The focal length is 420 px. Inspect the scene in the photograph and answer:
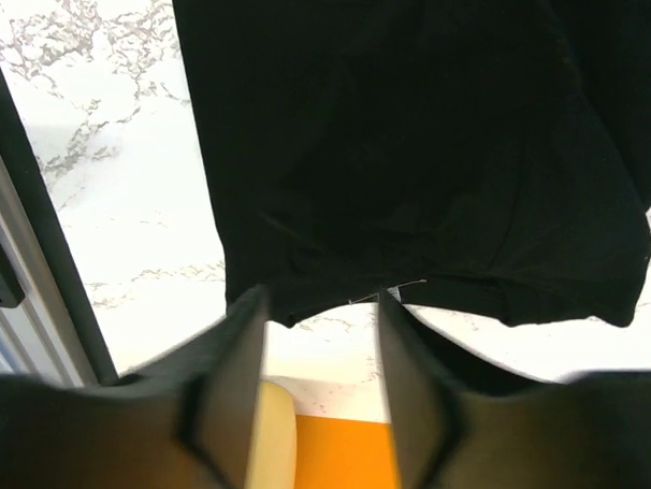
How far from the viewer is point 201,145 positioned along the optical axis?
9.02 inches

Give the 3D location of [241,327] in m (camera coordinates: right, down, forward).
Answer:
(-0.022, 0.021, 0.108)

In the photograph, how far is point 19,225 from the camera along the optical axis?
0.285 metres

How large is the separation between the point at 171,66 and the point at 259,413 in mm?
273

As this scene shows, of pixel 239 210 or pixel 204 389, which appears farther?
pixel 239 210

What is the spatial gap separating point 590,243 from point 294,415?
283 millimetres

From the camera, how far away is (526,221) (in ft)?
0.759

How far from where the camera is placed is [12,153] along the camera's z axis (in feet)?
0.819

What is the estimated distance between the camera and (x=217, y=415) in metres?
0.081

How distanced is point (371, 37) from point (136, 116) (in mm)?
130

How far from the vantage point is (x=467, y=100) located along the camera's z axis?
0.202 m

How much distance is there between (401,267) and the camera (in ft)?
0.876

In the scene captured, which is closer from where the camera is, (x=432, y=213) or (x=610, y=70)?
(x=610, y=70)

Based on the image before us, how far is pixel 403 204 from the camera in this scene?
240 mm

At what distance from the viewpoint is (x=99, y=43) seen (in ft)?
0.662

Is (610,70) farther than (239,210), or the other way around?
(239,210)

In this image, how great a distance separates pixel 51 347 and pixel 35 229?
138mm

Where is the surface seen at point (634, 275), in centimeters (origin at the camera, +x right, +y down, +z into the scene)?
(18.1, 1.8, 24.3)

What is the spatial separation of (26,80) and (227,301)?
0.559ft

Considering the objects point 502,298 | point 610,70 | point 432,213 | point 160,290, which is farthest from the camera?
point 160,290

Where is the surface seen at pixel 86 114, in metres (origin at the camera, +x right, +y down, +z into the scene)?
(-0.130, -0.071, 0.227)

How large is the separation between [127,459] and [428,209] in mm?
210

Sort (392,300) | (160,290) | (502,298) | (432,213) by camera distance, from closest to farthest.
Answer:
(392,300), (432,213), (502,298), (160,290)
